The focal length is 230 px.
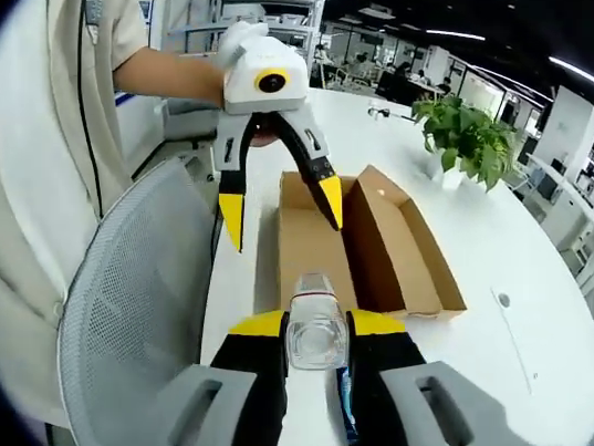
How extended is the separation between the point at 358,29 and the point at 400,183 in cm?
662.5

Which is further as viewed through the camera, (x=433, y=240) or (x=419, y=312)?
(x=433, y=240)

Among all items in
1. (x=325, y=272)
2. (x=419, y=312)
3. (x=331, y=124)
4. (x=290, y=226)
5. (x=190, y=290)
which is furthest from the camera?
(x=331, y=124)

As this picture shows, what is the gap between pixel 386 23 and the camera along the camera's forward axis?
4.24 meters

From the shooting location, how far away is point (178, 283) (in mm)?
319

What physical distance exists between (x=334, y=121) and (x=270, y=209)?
0.67 metres

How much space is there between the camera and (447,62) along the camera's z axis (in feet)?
13.49

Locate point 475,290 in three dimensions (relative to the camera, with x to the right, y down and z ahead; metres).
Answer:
(0.369, 0.151, 0.371)

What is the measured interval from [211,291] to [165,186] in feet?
0.58

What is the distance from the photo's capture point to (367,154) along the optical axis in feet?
2.46

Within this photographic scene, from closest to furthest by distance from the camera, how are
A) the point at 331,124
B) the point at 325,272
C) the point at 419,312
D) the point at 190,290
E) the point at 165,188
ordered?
the point at 419,312
the point at 165,188
the point at 190,290
the point at 325,272
the point at 331,124

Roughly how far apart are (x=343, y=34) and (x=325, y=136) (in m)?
6.32

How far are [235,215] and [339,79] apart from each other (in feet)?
18.96

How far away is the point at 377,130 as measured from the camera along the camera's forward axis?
96.6 centimetres

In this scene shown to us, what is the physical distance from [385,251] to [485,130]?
0.52 m

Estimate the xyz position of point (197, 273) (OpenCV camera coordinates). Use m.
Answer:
(-0.170, 0.087, 0.365)

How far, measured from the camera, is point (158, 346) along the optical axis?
0.782ft

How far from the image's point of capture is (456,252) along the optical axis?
44.8cm

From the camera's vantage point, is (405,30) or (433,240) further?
(405,30)

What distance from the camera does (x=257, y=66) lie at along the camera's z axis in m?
0.15

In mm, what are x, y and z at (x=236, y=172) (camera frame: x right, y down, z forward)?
(-53, -43, 194)

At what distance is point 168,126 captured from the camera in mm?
1592

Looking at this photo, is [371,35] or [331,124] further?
[371,35]
